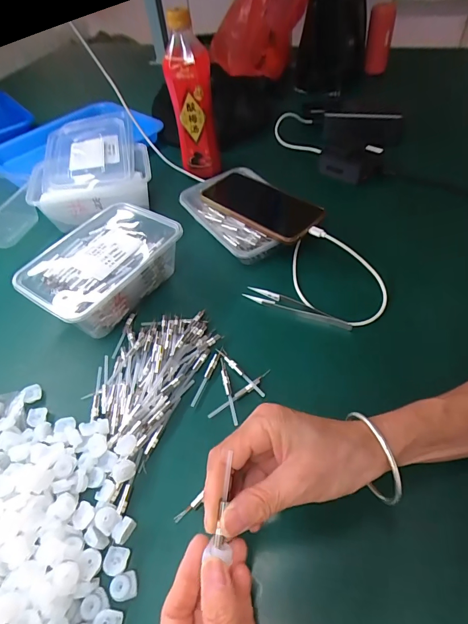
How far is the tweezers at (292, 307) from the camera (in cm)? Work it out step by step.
Opposite edges: (242, 293), (352, 326)
Physical size parallel to the image plane ≈ 12.8 cm
Apparent size = √((352 - 242)² + (326 - 293)²) = 115 px
Focal length ≈ 380 px
Distance from the camera = focal length × physical size / apparent size = 380 × 12.8 / 115 = 42.3 cm
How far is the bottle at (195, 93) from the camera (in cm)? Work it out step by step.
Opposite edges: (182, 6), (202, 178)
Physical size parallel to the image plane ≈ 24.8 cm
Apparent size = √((202 - 182)² + (178 - 6)²) = 173 px
Distance from the camera = focal length × physical size / apparent size = 380 × 24.8 / 173 = 54.5 cm
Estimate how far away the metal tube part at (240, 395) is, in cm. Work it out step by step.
Opposite edges: (207, 415), (269, 372)
Physical size parallel to the image plane ≈ 7.3 cm
Apparent size = √((269 - 207)² + (415 - 372)²) = 75 px
Distance from the camera = focal length × physical size / apparent size = 380 × 7.3 / 75 = 37.0 cm
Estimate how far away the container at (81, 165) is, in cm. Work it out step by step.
Opposite edges: (26, 194), (149, 157)
Physical size parallel to the image plane ≈ 19.9 cm
Apparent size = √((149 - 26)² + (194 - 157)²) = 128 px
Distance from the camera = focal length × physical size / apparent size = 380 × 19.9 / 128 = 59.1 cm
